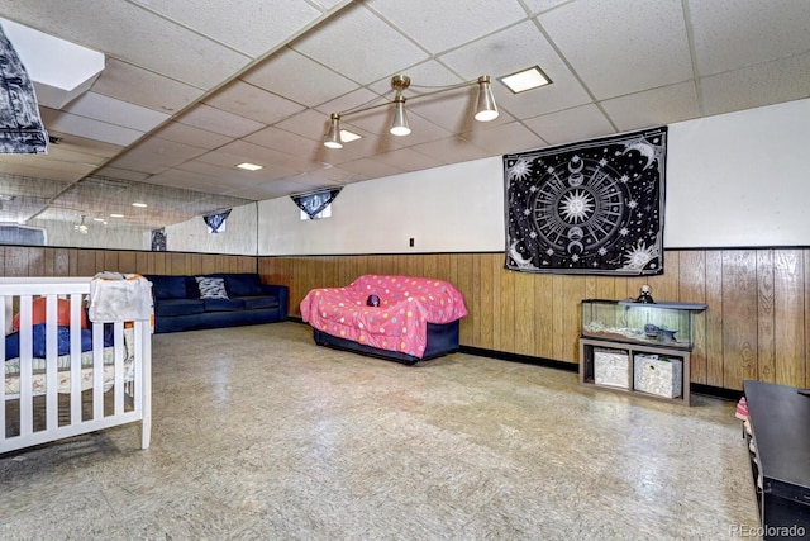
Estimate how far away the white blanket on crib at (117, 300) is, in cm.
209.2
